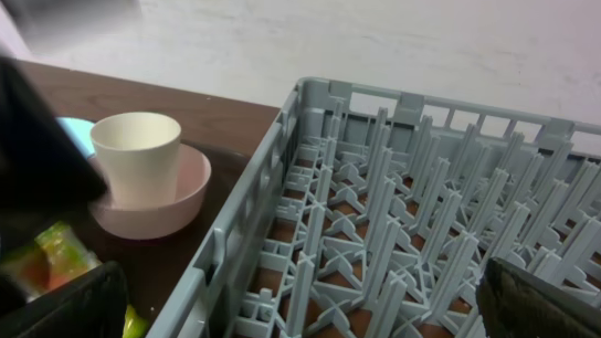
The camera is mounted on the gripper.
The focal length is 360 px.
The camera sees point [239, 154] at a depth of forty-eight centimetres.
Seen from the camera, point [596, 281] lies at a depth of thirty-six centimetres.
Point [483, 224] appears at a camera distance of thirty-seven centimetres.
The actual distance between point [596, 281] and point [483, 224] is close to twelve centimetres.
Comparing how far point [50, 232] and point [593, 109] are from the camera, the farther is point [593, 109].
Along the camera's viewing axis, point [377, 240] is thirty-three centimetres out.
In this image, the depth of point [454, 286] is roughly twenty-seven centimetres.
